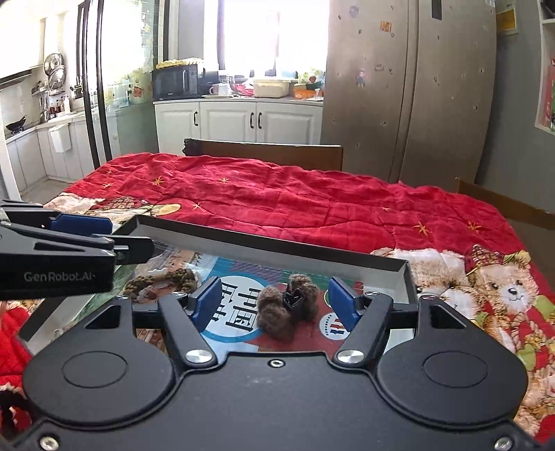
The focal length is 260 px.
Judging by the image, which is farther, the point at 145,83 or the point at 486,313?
the point at 145,83

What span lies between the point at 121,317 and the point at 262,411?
54 mm

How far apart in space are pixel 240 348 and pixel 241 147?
1.972 ft

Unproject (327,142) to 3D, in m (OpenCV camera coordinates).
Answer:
(0.262, -0.387, 1.266)

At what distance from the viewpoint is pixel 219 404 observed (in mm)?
41

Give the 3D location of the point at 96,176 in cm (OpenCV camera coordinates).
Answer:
(-41.3, -9.7, 48.8)

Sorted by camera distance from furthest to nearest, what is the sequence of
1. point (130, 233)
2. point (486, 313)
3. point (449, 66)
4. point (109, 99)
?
1. point (109, 99)
2. point (449, 66)
3. point (130, 233)
4. point (486, 313)

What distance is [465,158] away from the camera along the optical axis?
1.071 metres

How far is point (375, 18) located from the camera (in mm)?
879

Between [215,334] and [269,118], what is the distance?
1.630 metres

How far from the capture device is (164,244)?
0.957ft

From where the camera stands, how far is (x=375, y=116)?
1132 millimetres

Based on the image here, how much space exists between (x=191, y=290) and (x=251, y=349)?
3.00 inches

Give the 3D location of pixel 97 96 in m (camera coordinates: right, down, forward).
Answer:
(-1.240, -0.848, 1.336)

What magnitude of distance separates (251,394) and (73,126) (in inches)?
115.81

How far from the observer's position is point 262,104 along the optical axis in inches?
63.10

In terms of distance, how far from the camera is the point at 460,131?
101.8cm

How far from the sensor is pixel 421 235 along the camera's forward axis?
332mm

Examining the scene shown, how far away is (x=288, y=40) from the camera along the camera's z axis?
1.722m

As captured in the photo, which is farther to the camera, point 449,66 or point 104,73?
point 104,73

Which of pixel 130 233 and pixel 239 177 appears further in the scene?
pixel 239 177

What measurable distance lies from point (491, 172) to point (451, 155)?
262mm

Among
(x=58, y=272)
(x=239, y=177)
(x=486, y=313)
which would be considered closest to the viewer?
(x=58, y=272)
